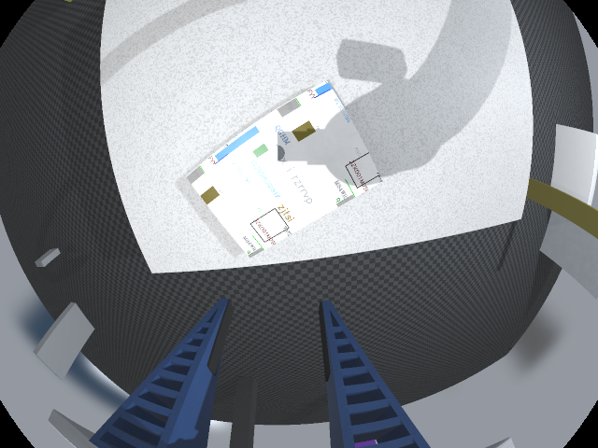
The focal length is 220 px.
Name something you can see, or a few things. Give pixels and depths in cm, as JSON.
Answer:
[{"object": "coin", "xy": [277, 152], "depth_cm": 26.8}, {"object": "book", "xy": [289, 183], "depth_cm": 28.7}]

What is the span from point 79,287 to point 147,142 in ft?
7.797

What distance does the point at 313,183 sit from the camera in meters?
0.289

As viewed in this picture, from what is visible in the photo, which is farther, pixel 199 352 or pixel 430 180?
pixel 430 180

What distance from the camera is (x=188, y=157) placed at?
0.937 feet

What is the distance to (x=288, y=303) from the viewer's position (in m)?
1.335

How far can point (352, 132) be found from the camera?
0.261 m

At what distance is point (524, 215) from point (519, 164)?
66.83 inches

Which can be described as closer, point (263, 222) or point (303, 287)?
point (263, 222)

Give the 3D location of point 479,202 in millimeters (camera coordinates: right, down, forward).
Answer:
(370, -45, 332)

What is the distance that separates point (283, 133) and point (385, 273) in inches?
48.65

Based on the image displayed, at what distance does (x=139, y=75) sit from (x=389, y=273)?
145.1cm

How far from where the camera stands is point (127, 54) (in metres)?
0.197

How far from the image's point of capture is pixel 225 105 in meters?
0.259

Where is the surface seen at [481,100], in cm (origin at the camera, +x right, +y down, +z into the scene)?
(33.6, -22.8, 24.8)

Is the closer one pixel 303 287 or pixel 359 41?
pixel 359 41

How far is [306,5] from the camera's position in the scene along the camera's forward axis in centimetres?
19.5

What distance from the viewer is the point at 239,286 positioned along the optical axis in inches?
49.71
